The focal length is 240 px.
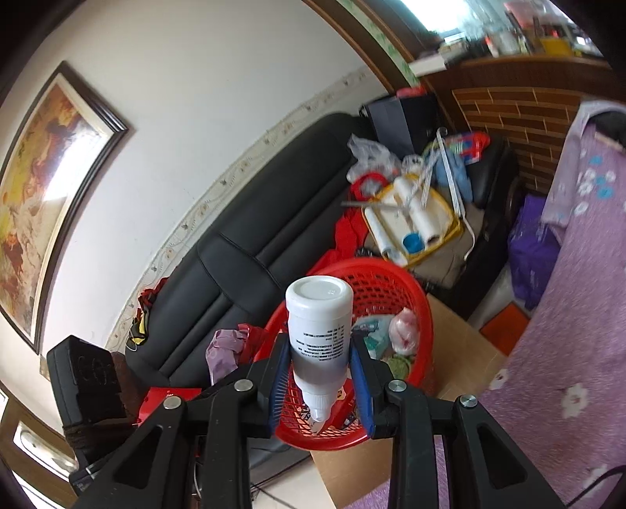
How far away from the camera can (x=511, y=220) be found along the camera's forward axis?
2.038 feet

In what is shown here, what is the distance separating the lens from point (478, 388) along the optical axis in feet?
0.762

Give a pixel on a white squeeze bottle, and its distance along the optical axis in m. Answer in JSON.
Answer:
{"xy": [319, 333], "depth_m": 0.098}

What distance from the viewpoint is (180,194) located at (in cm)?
99.9

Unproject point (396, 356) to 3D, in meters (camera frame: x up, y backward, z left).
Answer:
(-0.082, -0.230, -0.083)

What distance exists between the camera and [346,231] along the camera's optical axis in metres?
0.899

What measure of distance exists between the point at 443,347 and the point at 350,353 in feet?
0.860

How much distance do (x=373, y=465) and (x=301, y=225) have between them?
874mm

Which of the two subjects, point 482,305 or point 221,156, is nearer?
point 482,305

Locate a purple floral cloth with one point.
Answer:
[578, 313]

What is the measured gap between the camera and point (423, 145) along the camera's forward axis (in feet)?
2.645

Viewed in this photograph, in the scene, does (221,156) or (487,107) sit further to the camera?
(221,156)

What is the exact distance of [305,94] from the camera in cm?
98.8

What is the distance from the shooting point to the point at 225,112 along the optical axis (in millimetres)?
906

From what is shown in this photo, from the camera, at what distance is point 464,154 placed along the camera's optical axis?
2.066 feet

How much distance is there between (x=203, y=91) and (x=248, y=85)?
225 mm

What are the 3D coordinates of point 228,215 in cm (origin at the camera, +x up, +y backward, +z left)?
(26.7, -97.5, 38.5)

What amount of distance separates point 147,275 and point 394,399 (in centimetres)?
138.3
